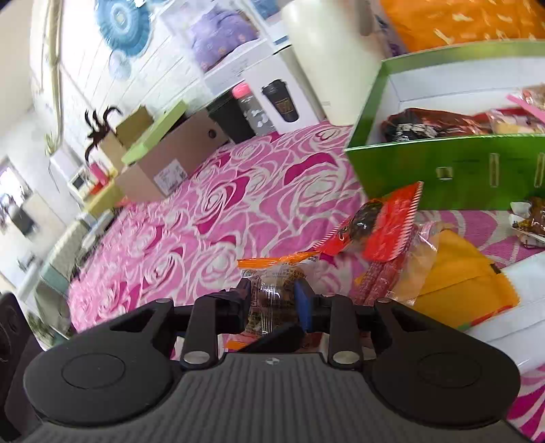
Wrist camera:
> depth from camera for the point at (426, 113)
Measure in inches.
8.2
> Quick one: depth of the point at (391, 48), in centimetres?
31.3
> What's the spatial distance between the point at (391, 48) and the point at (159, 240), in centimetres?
51.9
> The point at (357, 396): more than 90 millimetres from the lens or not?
no
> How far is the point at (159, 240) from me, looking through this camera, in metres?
0.418
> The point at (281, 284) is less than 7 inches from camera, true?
yes
